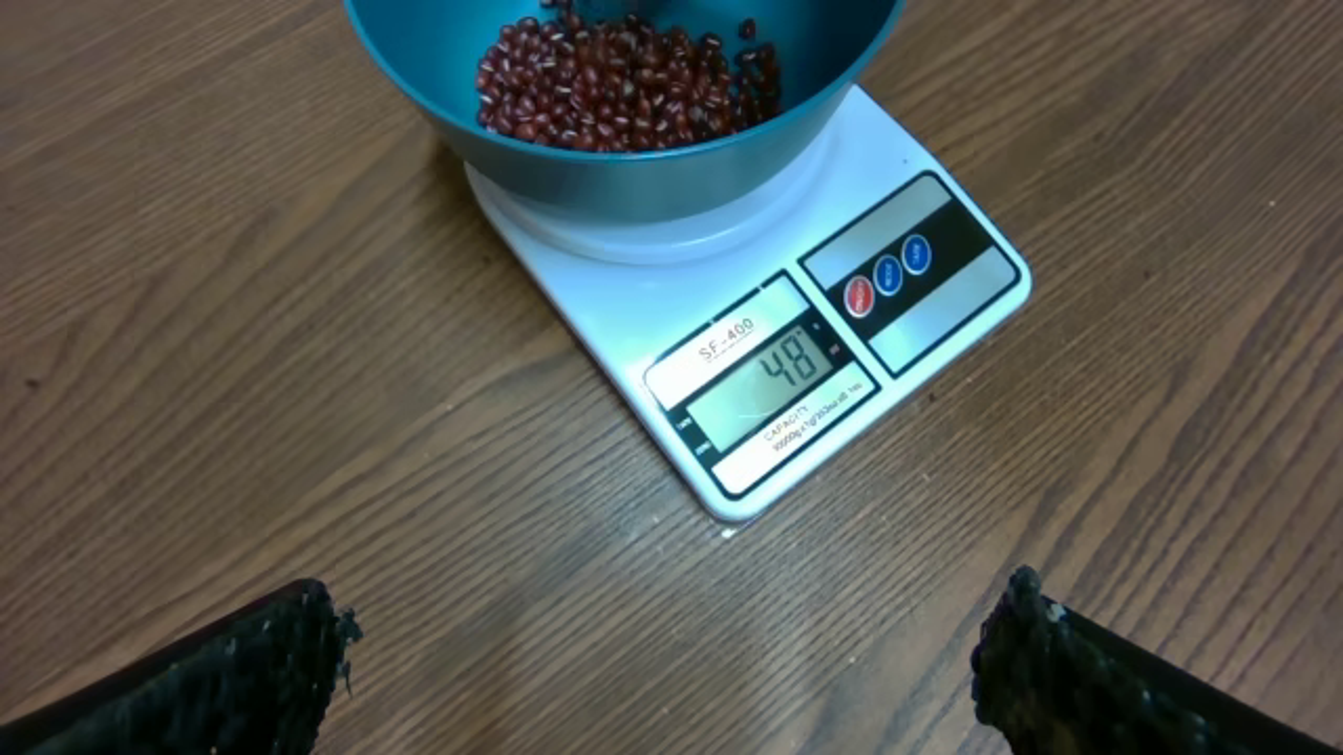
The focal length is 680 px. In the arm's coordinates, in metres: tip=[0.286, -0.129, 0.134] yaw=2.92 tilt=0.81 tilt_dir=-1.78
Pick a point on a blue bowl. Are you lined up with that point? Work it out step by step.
Blue bowl: at (427, 38)
Where the gripper would land, going straight down: (677, 627)
Gap right in the image ≈ -0.085 m
Gap up in the image ≈ 0.185 m
Image right, in the arm's axes = (cos(yaw), sin(yaw)) = (cos(2.92), sin(2.92)) = (-0.976, 0.220)
Image up, in the arm's axes = (-sin(yaw), cos(yaw)) = (-0.220, -0.976)
Move = gap right × image right + gap up × image up = -0.085 × (-0.976, 0.220) + 0.185 × (-0.220, -0.976) = (0.042, -0.199) m
Goal = tip + move = (0.286, -0.129) + (0.042, -0.199) = (0.328, -0.328) m
Distance to move = √(0.042² + (-0.199)²) = 0.203 m
Lined up (within 0.02 m)? 0.203 ≥ 0.02, so no
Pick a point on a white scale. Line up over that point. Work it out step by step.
White scale: at (823, 290)
Where the gripper would land, going straight down: (677, 627)
Gap right in the image ≈ 0.053 m
Gap up in the image ≈ 0.115 m
Image right, in the arm's axes = (cos(yaw), sin(yaw)) = (cos(2.92), sin(2.92)) = (-0.976, 0.220)
Image up, in the arm's axes = (-sin(yaw), cos(yaw)) = (-0.220, -0.976)
Move = gap right × image right + gap up × image up = 0.053 × (-0.976, 0.220) + 0.115 × (-0.220, -0.976) = (-0.077, -0.101) m
Goal = tip + move = (0.286, -0.129) + (-0.077, -0.101) = (0.209, -0.230) m
Distance to move = √((-0.077)² + (-0.101)²) = 0.127 m
Lined up before the move (within 0.02 m)? 0.127 ≥ 0.02, so no
